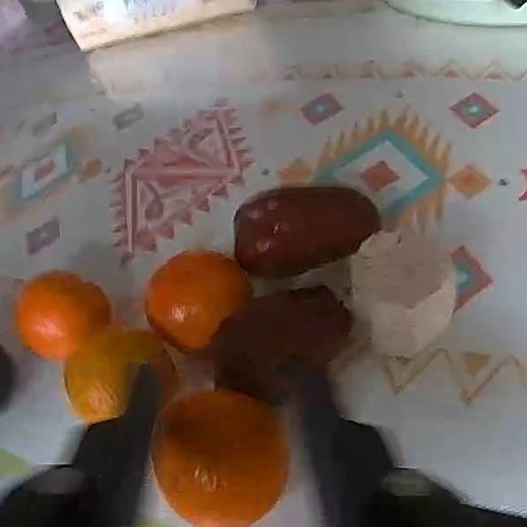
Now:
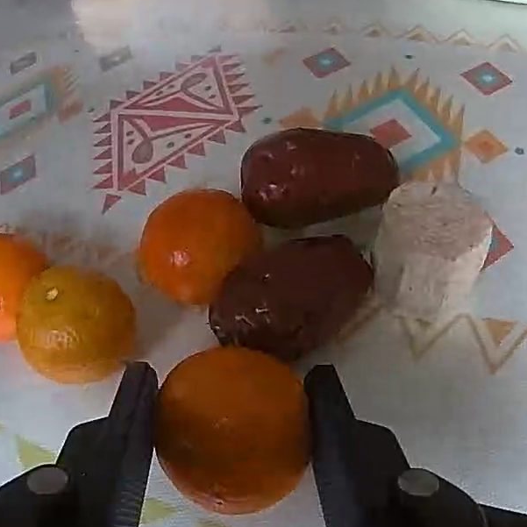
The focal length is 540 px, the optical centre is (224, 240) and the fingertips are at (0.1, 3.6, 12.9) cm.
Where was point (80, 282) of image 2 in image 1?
[101, 334]
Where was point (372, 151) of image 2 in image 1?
[352, 201]
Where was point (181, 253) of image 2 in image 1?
[182, 309]
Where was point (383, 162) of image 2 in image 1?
[364, 211]
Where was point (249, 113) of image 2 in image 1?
[248, 166]
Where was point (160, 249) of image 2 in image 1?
[164, 306]
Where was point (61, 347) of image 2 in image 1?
[81, 395]
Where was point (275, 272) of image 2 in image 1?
[261, 324]
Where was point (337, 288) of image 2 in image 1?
[318, 334]
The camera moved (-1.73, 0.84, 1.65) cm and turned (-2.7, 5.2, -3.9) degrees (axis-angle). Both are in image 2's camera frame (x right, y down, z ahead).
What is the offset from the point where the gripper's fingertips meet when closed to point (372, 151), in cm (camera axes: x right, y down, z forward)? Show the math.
Match in image 1: (352, 201)
Lens distortion: small
Corrected for the turn = (352, 201) rotated by (2.7, -5.2, 3.9) degrees = (305, 183)
Shift in x = 305 - 372 = -67 px
Pixels from centre = 305 - 224 = 81 px
Depth = (focal length * move right - pixels from centre * move ahead) / shift = (540 * (-1.73) - 81 * 1.65) / (-67) = (-934.2 - 133.65) / (-67) = -1067.85 / (-67) = 15.9 cm
Right of the camera = (x - centre x) * depth / focal length = (372 - 224) * 15.9 / 540 = 4.4 cm
Down from the camera = (y - centre y) * depth / focal length = (151 - 240) * 15.9 / 540 = -2.6 cm
From the fingertips = (right, down, depth) - fingertips = (4.4, -2.6, 15.9) - (0.1, 3.6, 12.9) = (4.3, -6.2, 3.0) cm
Would the fingertips close on that exact spot? no
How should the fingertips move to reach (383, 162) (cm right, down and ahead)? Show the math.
Match in image 1: (364, 211)
Lens distortion: small
Corrected for the turn = (364, 211) rotated by (2.7, -5.2, 3.9) degrees = (316, 194)
Shift in x = 316 - 383 = -67 px
Pixels from centre = 316 - 224 = 92 px
Depth = (focal length * move right - pixels from centre * move ahead) / shift = (540 * (-1.73) - 92 * 1.65) / (-67) = (-934.2 - 151.8) / (-67) = -1086 / (-67) = 16.2 cm
Right of the camera ≈ 5.0 cm
Down from the camera ≈ -2.4 cm
From the fingertips = (right, down, depth) - fingertips = (5.0, -2.4, 16.2) - (0.1, 3.6, 12.9) = (4.9, -6.0, 3.3) cm
Would the fingertips close on that exact spot? no
